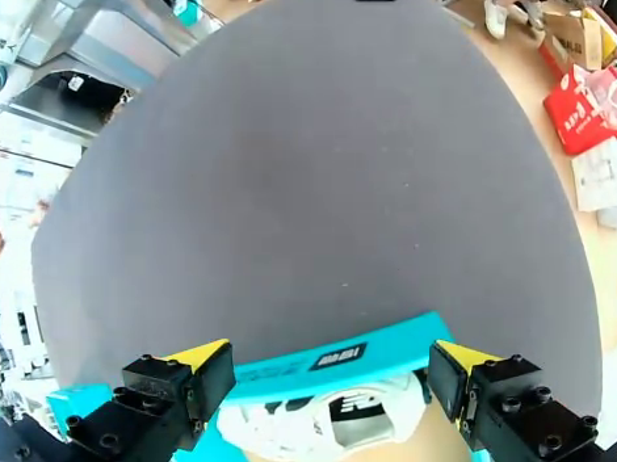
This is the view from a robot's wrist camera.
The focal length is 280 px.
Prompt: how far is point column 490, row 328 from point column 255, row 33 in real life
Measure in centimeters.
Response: Around 61.9 centimeters.

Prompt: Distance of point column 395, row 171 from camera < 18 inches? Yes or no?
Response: Yes.

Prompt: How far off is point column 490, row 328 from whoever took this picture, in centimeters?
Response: Around 27.0 centimeters.

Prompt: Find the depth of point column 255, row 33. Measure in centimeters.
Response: Around 43.0 centimeters.

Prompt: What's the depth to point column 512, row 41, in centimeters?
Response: Around 88.8 centimeters.

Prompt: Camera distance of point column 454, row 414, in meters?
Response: Around 0.072 meters.

